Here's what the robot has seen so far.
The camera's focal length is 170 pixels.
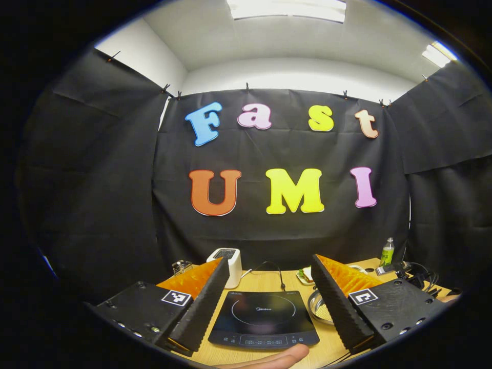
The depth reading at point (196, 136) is 101.8 centimeters.
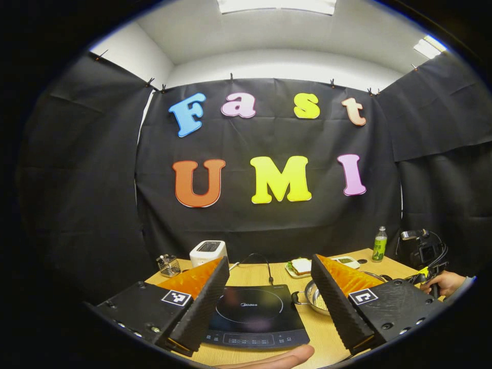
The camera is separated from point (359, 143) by 89.9 centimeters.
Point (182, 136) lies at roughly 94.1 centimeters from the camera.
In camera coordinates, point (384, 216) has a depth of 76.3 centimeters.
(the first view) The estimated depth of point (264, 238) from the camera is 86.7 centimeters.
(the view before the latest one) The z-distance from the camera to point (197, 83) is 173.9 centimeters.
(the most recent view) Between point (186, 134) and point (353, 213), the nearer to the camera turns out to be point (353, 213).
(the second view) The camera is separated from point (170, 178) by 89.5 centimeters.
